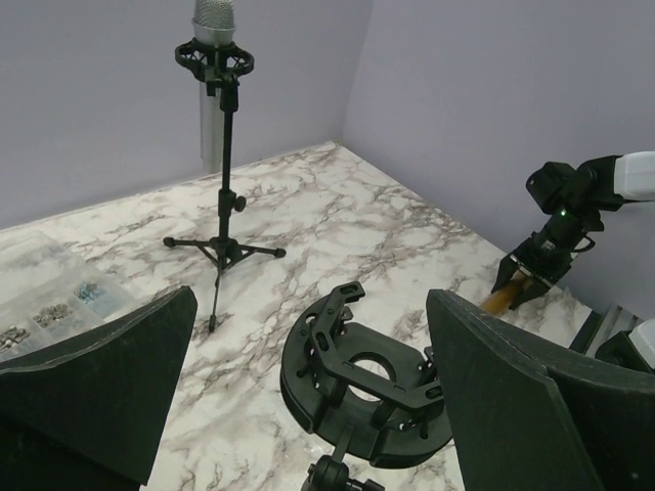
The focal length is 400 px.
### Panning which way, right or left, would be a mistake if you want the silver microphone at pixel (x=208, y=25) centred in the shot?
Right.

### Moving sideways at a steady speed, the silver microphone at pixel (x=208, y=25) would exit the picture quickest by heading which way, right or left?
Left.

